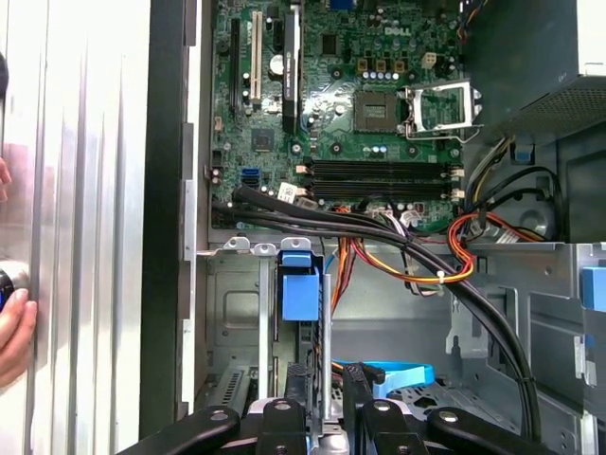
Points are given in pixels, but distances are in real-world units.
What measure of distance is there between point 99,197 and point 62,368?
17.0cm

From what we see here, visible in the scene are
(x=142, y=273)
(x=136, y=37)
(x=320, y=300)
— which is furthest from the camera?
(x=136, y=37)

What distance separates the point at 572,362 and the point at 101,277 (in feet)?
1.285

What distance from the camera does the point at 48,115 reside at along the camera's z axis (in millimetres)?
371

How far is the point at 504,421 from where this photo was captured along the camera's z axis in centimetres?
29.5

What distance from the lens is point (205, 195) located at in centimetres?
35.2

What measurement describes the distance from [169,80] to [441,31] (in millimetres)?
301

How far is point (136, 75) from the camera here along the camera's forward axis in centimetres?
37.8

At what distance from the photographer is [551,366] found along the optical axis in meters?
0.246

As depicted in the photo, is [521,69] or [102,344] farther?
[102,344]

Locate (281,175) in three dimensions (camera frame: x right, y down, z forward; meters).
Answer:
(-0.021, -0.054, 0.361)

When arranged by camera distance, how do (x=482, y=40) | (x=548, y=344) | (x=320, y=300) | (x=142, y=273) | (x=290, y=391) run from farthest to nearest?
(x=482, y=40) > (x=548, y=344) > (x=320, y=300) > (x=142, y=273) > (x=290, y=391)

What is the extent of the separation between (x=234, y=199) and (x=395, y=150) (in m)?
0.165

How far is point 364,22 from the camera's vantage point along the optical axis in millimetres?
376

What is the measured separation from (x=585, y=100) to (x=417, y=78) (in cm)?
15.0

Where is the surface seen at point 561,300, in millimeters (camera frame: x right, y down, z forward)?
(165, 44, 237)

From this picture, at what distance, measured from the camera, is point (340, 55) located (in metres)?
0.374

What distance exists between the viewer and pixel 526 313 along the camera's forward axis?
26.9cm

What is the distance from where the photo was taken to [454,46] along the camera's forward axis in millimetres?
377

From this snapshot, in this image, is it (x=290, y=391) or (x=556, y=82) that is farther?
(x=556, y=82)

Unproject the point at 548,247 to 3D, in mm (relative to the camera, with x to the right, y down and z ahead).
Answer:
(162, 11, 244)

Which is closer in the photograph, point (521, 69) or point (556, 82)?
point (556, 82)

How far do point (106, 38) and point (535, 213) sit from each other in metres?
0.478
